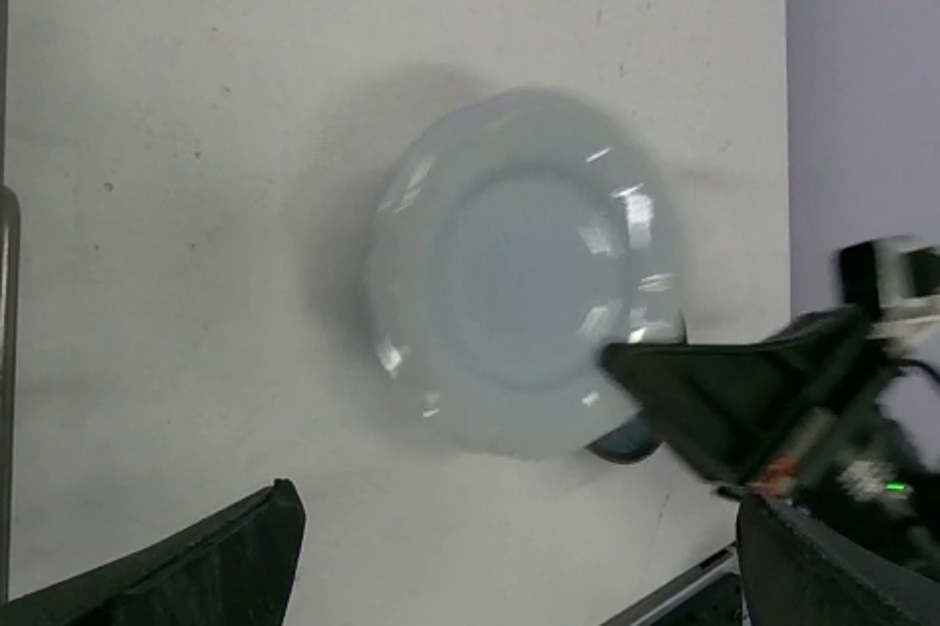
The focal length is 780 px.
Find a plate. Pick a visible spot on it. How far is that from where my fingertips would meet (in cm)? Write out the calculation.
Where the fingertips would meet: at (516, 504), depth ≈ 14.9 cm
Plate: at (511, 278), depth ≈ 34.0 cm
Ahead = object depth − fingertip depth = 34.0 − 14.9 = 19.1 cm
Right of the fingertips ≈ -1.0 cm
Down from the fingertips ≈ -7.6 cm
Distance = √(ahead² + right² + down²) = √(19.1² + (-1.0)² + (-7.6)²) = 20.6 cm
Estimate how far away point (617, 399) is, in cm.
36.0
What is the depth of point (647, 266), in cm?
35.5
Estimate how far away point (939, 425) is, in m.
0.722
